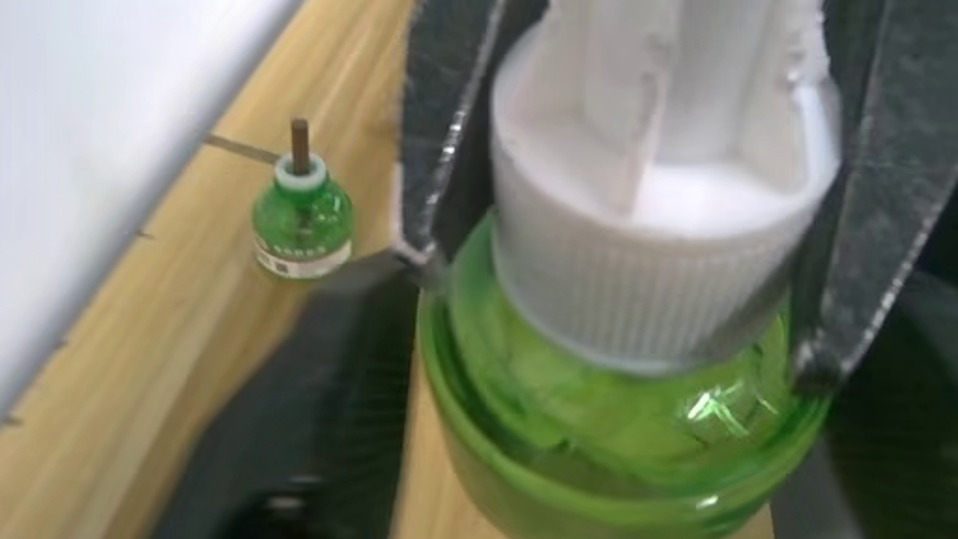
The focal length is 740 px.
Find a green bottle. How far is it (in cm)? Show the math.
Pixel: (304, 218)
Edges: (257, 200), (350, 200)
Apparent span = 350 - 257 = 93 px
Real span ~ 4.2 cm
Depth = focal length * real span / apparent span = 740 * 4.2 / 93 = 33.4 cm
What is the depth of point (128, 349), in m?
0.310
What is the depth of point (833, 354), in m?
0.060
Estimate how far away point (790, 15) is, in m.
0.054
